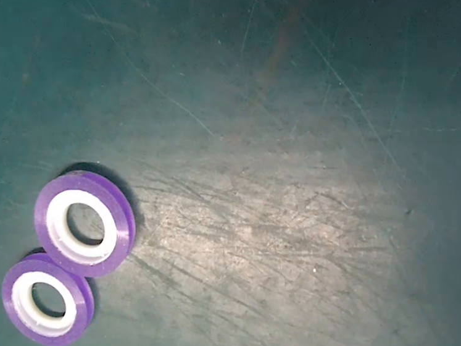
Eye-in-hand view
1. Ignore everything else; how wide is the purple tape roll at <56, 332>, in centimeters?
Approx. 5.4 centimeters.
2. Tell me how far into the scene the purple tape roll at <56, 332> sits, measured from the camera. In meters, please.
Approx. 0.244 meters.
